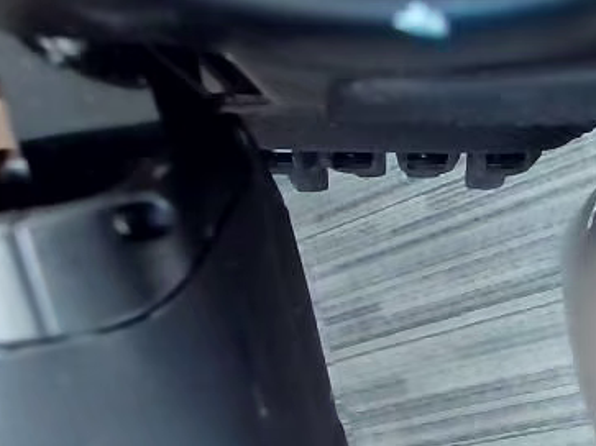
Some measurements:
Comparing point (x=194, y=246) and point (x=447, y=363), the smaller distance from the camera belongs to point (x=194, y=246).
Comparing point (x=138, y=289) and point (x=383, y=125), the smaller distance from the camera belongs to point (x=138, y=289).
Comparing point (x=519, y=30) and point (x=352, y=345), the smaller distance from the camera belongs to point (x=519, y=30).
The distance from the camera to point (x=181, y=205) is 0.051 meters.
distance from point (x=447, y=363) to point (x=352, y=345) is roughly 0.134 meters
